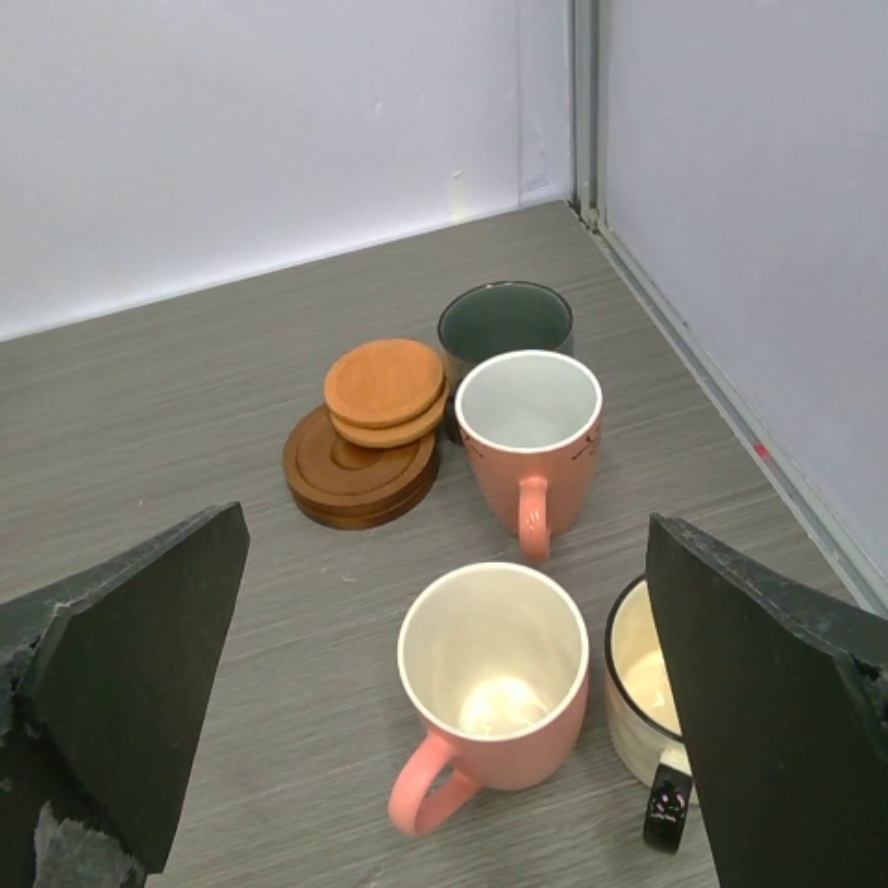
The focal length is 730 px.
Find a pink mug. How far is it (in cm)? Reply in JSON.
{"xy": [491, 687], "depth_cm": 37.4}
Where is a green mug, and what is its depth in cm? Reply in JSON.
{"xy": [505, 322], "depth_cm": 51.1}
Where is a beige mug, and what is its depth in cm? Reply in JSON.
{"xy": [648, 685], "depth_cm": 36.0}
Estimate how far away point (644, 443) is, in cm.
51.0
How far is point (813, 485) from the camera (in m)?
0.49
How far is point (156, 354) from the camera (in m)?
0.65
